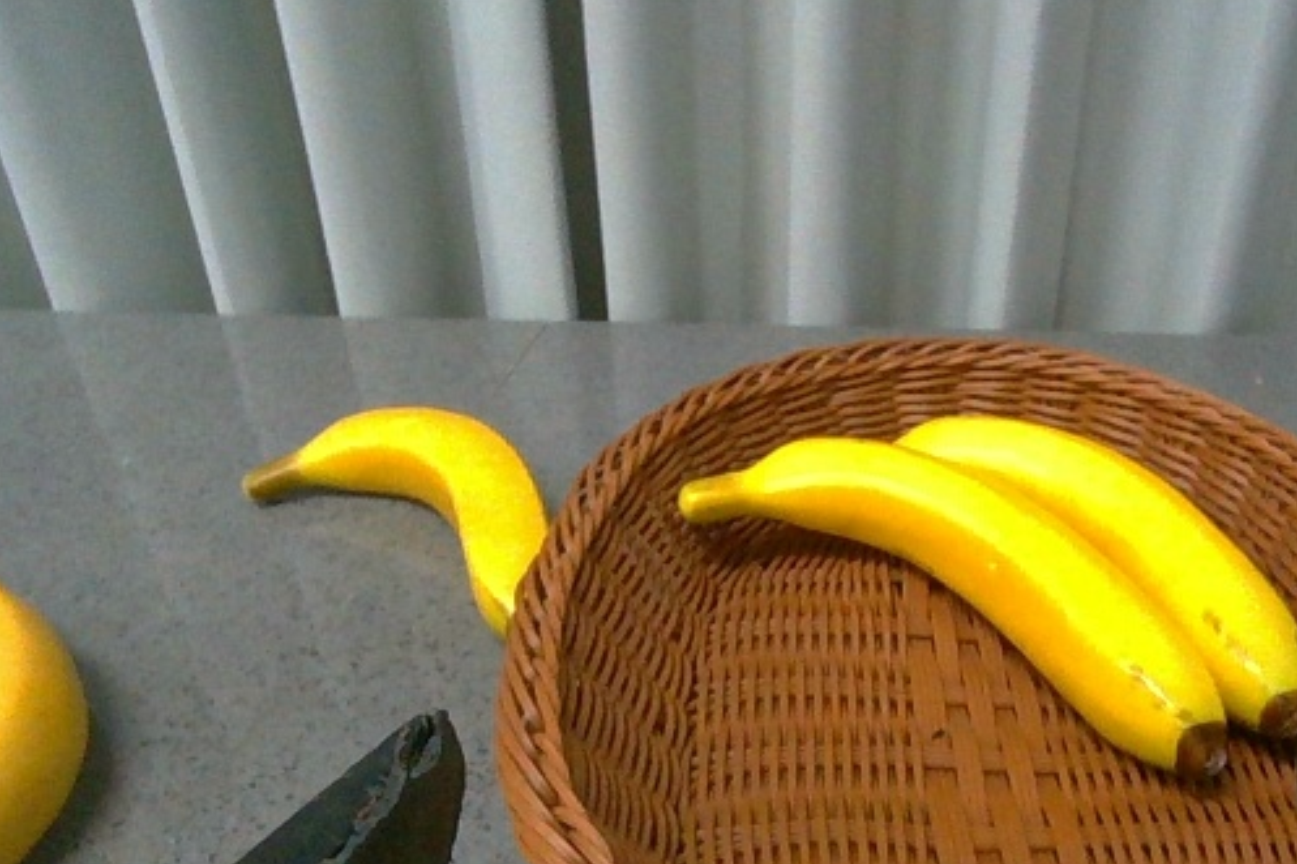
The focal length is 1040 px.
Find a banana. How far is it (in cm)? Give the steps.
Position in the image: (1021, 567)
Endpoints: (761, 460), (1220, 703)
Apparent span = sqrt((1220 - 761)^2 + (703 - 460)^2) = 519 px
Physical span ≈ 16.8 cm
Depth = focal length * physical span / apparent span = 1040 * 16.8 / 519 = 33.7 cm
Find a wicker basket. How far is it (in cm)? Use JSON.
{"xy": [844, 852], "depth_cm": 27.1}
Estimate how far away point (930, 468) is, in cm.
36.5
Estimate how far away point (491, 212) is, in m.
0.641
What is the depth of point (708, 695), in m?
0.327
